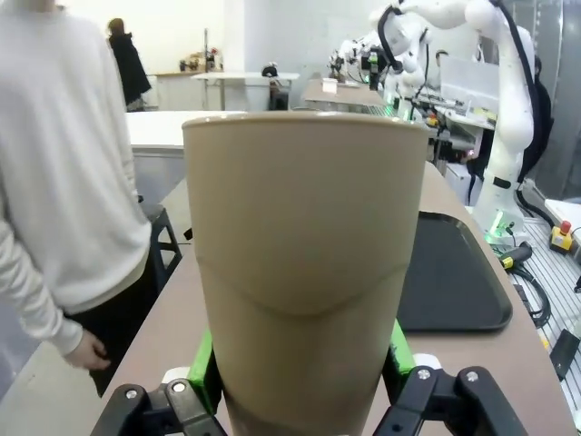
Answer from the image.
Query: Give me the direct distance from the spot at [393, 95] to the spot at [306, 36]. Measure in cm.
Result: 299.5cm.
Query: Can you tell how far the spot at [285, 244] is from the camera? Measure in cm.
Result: 6.8cm.
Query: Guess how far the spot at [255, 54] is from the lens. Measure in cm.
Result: 401.1cm.
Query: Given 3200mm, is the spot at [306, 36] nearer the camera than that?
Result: No.
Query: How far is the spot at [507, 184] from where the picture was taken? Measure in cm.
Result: 81.9cm.
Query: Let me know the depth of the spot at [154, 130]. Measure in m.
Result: 1.283m.
